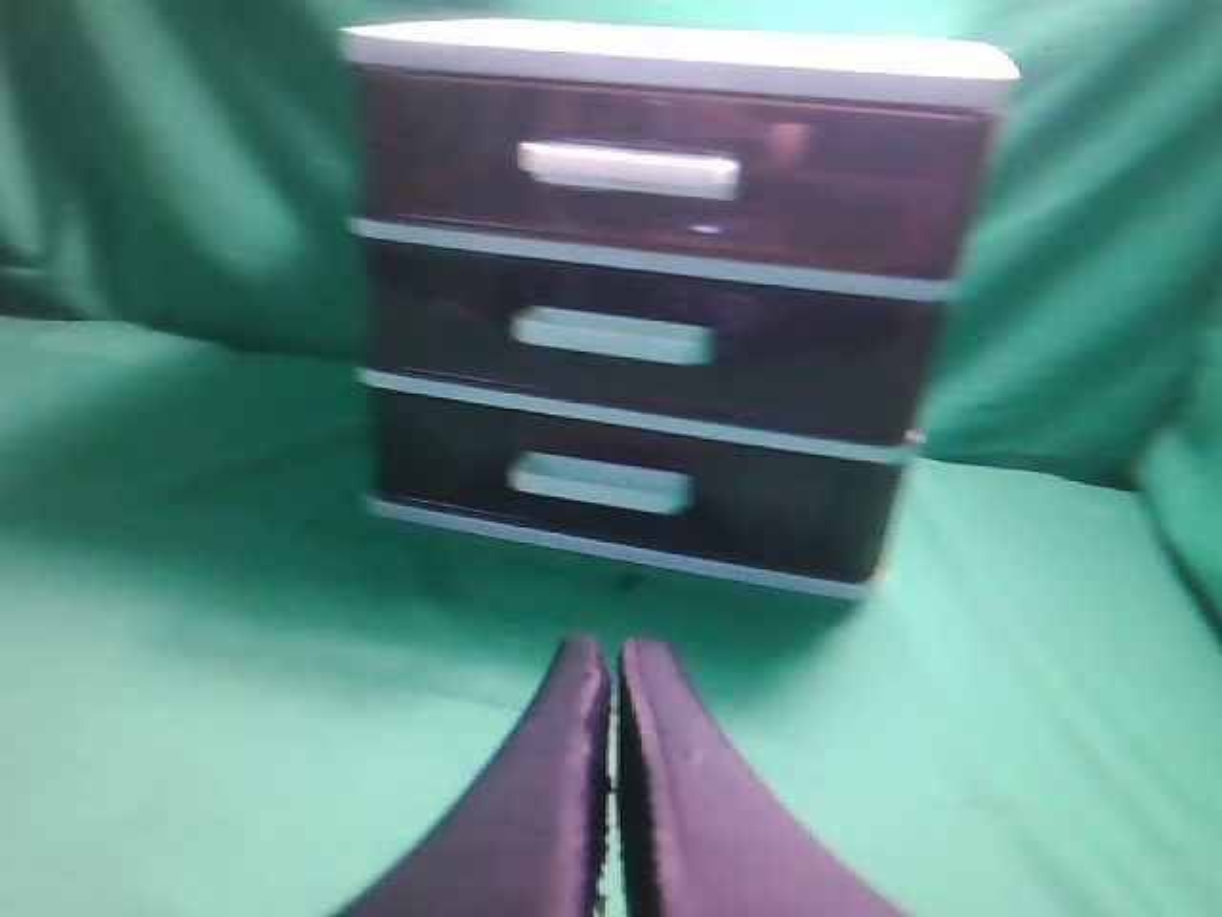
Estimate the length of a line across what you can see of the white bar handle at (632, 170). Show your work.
True size ≈ 10.8 cm
Edges: (516, 160), (738, 179)
Size in pixels = √((738 - 516)² + (179 - 160)²) = 223 px
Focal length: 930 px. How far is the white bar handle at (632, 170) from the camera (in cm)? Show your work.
Depth = focal length × true size / size in pixels = 930 × 10.8 / 223 = 45.0 cm
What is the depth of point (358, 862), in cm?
34.8
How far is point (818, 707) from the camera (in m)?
0.432
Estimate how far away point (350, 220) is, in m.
0.713
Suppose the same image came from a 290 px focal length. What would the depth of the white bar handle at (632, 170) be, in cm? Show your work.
Depth = focal length × true size / size in pixels = 290 × 10.8 / 223 = 14.0 cm
